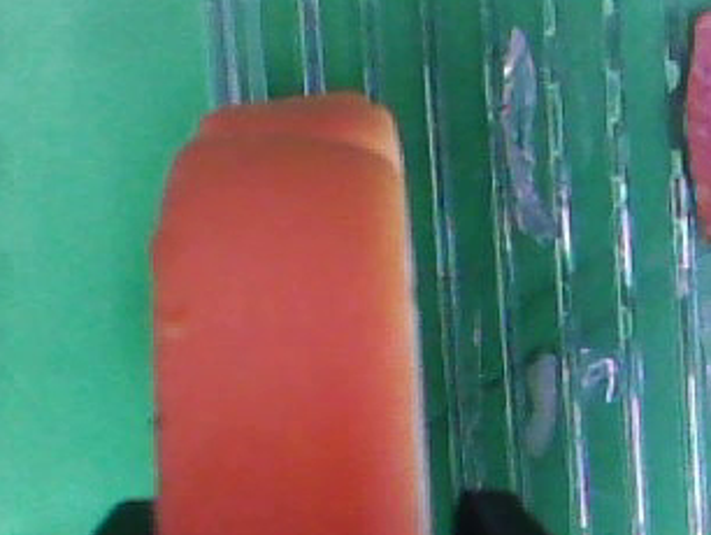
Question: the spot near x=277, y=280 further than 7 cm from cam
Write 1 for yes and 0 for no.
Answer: 1

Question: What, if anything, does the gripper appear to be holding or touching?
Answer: It seems to have a large rounded orange-red block between its dark fingertips, though contact isn't clear.

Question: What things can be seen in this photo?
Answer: A large orange-red block, a clear ridged plastic surface, a green background, part of a pinkish-red object at the right edge, and two dark gripper tips at the bottom.

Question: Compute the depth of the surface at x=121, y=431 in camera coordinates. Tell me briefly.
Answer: Roughly 21.2 cm.

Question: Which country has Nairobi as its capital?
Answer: Kenya

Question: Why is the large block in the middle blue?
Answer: It isn't blue; it's orange-red.

